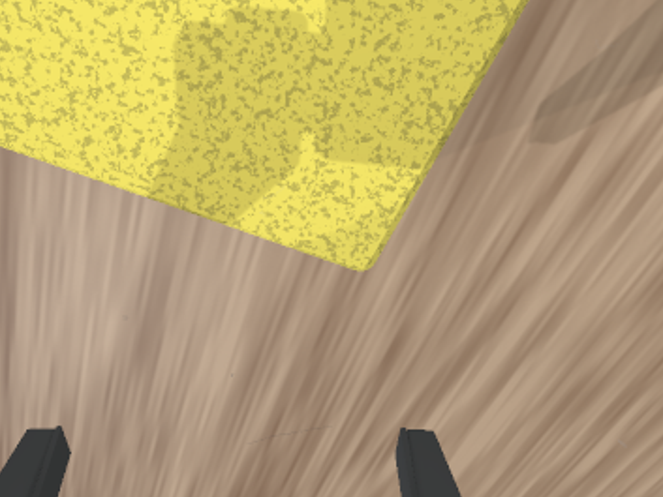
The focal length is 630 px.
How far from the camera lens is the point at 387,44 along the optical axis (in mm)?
107

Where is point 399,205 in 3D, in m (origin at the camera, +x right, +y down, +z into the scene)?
(0.013, -0.009, 0.125)

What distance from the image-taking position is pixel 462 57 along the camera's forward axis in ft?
0.355

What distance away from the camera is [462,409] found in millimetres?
214

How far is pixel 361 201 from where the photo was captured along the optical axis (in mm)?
125

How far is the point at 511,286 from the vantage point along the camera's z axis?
0.603 ft

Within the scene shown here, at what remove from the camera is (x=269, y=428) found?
22.2 cm

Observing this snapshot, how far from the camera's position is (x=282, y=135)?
117 millimetres

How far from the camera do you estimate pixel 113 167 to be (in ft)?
0.395

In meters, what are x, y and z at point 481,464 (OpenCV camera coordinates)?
(0.055, 0.079, 0.231)

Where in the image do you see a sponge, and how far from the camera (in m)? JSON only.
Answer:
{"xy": [203, 47], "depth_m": 0.107}
